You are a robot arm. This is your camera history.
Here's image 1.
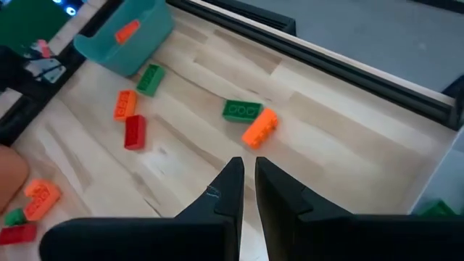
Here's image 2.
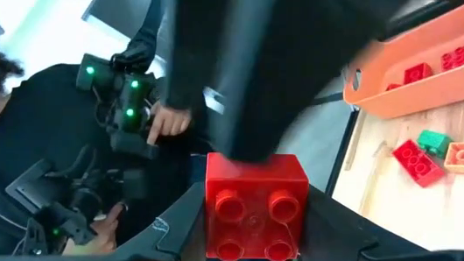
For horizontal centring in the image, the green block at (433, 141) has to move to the left.
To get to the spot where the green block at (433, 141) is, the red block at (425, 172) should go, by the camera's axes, 11 mm right, 39 mm up and 2 mm forward.
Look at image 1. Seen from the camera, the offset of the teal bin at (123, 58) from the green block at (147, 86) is 49 mm left, 58 mm up and 1 mm back.
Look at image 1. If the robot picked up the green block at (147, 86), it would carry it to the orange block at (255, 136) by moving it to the right in the frame.
